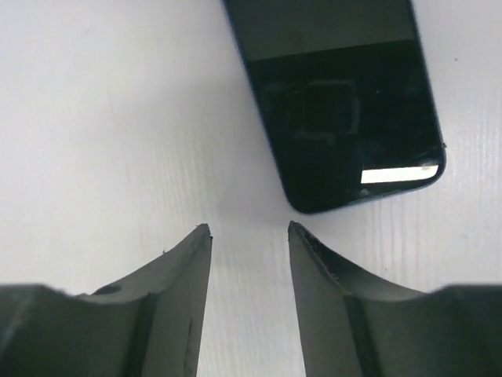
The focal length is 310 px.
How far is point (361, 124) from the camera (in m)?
0.134
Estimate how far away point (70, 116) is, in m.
0.173
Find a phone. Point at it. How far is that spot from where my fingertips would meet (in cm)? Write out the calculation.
Where the fingertips would meet: at (249, 228), depth ≈ 14.9 cm
Phone: at (337, 71), depth ≈ 13.1 cm
Forward = object depth − fingertip depth = 13.1 − 14.9 = -1.8 cm
Right of the fingertips ≈ 3.8 cm
Down from the fingertips ≈ -7.0 cm
Total distance = √(forward² + right² + down²) = √((-1.8)² + 3.8² + (-7.0)²) = 8.2 cm
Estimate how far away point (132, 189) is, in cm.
17.7
